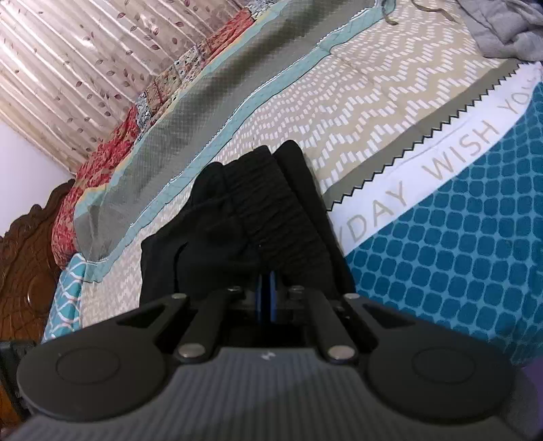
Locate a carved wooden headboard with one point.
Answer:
[24,257]

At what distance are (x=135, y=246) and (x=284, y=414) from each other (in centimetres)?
66.5

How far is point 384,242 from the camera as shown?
16.2cm

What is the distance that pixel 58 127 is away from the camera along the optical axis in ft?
3.886

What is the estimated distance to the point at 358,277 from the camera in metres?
0.165

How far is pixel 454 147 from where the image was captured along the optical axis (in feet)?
0.477

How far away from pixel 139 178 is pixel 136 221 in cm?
15.7

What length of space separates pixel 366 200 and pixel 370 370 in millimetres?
161

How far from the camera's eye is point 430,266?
13.0 cm

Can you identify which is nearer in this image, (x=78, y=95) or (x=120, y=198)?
(x=120, y=198)

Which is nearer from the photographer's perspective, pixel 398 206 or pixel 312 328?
pixel 312 328

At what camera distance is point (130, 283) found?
504 mm

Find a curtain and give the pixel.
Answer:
(68,68)

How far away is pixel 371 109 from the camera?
0.232 m

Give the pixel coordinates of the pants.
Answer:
(257, 217)

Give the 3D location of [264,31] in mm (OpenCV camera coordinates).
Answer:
(-1, -485, 523)

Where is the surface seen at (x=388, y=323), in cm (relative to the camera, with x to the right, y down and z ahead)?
(4.0, 3.4, 7.0)

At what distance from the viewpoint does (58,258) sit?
911 mm

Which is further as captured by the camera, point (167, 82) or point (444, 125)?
point (167, 82)

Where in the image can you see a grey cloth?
(502, 26)

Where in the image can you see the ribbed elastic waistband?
[271, 207]

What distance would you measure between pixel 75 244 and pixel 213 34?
111.8 cm
